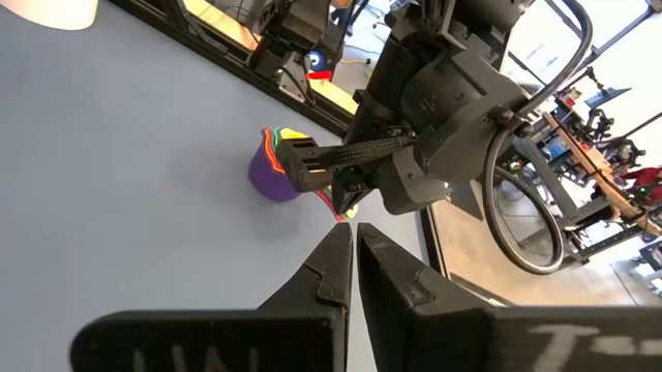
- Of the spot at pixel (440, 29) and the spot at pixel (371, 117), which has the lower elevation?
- the spot at pixel (371, 117)
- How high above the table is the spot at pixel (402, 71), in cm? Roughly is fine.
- 23 cm
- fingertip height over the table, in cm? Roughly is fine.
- 23 cm
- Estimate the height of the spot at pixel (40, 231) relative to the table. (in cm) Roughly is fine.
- 0 cm
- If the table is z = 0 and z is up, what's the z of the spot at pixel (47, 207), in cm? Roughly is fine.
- 0 cm
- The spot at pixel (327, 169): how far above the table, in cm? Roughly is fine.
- 14 cm
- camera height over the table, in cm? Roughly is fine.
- 30 cm
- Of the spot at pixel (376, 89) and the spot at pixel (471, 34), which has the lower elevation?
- the spot at pixel (376, 89)
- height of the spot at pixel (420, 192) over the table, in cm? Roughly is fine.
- 18 cm
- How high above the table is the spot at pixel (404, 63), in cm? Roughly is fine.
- 24 cm
